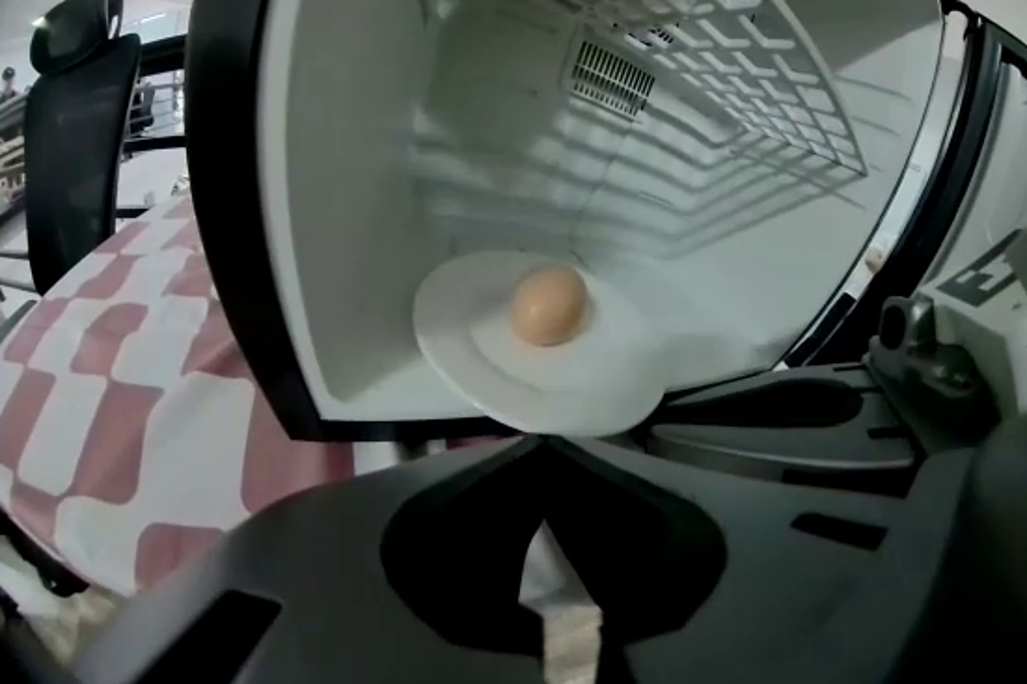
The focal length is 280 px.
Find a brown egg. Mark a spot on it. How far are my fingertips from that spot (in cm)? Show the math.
Where the fingertips would meet: at (562, 432), depth ≈ 11.0 cm
Brown egg: at (545, 308), depth ≈ 14.2 cm
Ahead = object depth - fingertip depth = 14.2 - 11.0 = 3.2 cm
Right of the fingertips ≈ -0.7 cm
Down from the fingertips ≈ -5.1 cm
Distance = √(ahead² + right² + down²) = √(3.2² + (-0.7)² + (-5.1)²) = 6.1 cm
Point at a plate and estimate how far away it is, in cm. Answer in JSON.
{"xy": [571, 381], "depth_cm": 14.3}
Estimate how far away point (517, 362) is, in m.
0.142
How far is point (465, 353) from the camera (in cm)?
13.5
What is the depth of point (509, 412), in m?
0.119
